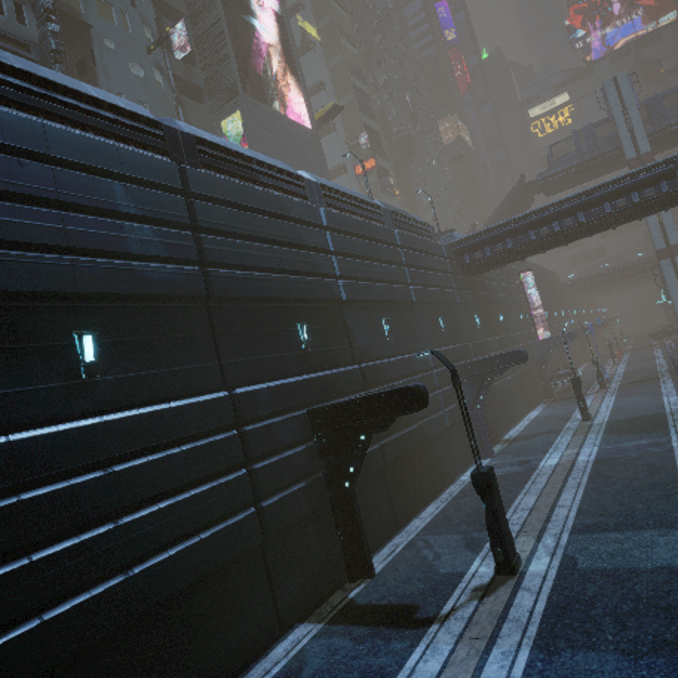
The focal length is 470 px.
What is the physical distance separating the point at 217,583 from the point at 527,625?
641 centimetres

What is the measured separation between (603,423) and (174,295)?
22.3 metres

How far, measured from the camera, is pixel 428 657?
893 cm

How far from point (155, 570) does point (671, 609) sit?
373 inches

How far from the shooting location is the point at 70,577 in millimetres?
8243

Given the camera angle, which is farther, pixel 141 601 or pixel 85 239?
pixel 85 239

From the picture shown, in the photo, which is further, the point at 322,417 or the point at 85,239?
the point at 322,417

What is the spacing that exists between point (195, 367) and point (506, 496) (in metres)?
11.9

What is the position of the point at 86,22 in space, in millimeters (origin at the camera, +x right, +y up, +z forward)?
(-13729, 17469, 27307)

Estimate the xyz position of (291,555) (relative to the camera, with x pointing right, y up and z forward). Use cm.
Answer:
(-114, -550, 1236)

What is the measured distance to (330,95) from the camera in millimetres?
65109

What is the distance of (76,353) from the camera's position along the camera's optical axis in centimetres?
946

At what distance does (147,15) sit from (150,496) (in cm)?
3308

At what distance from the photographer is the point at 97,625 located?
8364 mm

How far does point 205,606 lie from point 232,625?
2.83 ft

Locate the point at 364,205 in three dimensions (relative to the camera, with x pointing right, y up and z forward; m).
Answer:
(1.24, 6.11, 21.50)

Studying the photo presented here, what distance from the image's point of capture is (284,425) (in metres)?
13.1

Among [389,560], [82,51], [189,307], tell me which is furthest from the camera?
[82,51]

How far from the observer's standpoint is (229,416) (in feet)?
38.3

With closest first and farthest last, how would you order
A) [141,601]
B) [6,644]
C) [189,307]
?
[6,644], [141,601], [189,307]

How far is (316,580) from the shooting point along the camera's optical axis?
12823 millimetres

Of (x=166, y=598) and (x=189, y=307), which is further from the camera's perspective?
(x=189, y=307)

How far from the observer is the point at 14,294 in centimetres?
874
